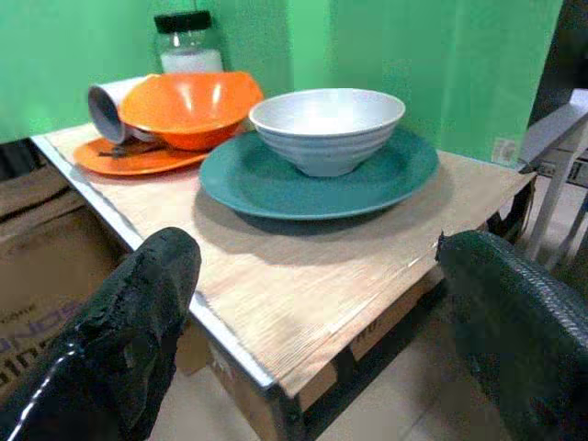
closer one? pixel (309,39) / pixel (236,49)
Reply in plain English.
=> Of pixel (309,39) and pixel (236,49), nearest the camera position is pixel (309,39).
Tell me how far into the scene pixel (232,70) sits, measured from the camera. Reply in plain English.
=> Along the camera's viewing axis, pixel (232,70) is 65.6 cm out.
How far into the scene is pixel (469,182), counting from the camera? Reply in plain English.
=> In this image, the depth of pixel (469,182) is roughly 34.2 cm.
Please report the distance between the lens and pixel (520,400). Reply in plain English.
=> From the viewpoint of this photo, pixel (520,400) is 6.8 cm away.
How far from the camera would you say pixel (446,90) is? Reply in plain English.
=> The depth at pixel (446,90) is 36.9 cm.
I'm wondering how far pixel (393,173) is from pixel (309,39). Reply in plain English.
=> The Euclidean distance from pixel (309,39) to pixel (393,173) measures 24.5 cm.
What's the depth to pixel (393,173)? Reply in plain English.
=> The camera is separated from pixel (393,173) by 35.0 cm.
